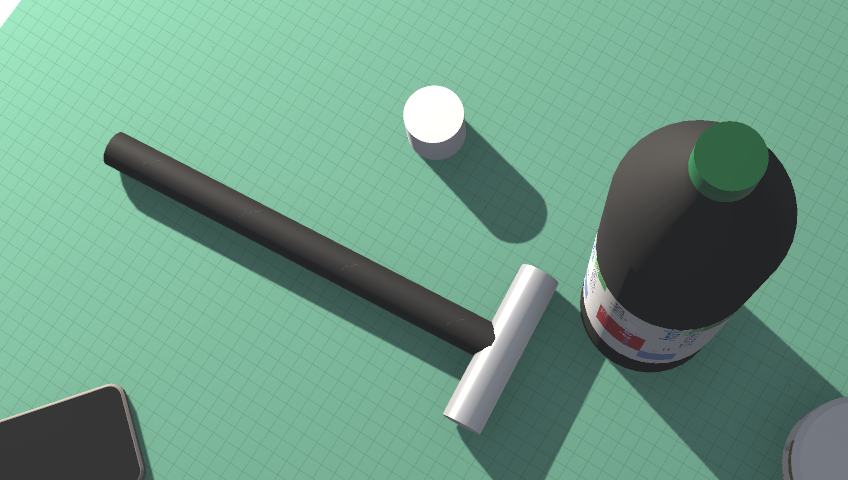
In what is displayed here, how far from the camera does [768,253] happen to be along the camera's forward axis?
54.9 centimetres

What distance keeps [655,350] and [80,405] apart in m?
0.373

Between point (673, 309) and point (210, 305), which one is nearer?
point (673, 309)

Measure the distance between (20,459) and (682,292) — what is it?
46.1 centimetres

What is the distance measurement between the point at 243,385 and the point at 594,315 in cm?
23.8

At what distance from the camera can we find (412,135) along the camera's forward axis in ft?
2.619

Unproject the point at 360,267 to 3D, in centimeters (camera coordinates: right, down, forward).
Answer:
(-4.1, 1.8, 78.9)

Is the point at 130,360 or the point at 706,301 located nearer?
the point at 706,301

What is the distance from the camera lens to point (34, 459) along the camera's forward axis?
789 mm

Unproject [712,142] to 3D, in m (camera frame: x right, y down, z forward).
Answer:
(0.118, -0.040, 0.497)

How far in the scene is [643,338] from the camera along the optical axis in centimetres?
67.7

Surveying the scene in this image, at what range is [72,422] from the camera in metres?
0.794

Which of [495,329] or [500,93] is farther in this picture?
[500,93]

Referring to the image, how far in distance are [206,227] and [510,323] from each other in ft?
0.721

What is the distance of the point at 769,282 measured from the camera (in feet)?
2.603

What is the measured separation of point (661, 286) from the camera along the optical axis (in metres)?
0.561

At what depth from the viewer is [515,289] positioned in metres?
0.780

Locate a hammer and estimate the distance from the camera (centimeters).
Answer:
(362, 276), 78.7 centimeters
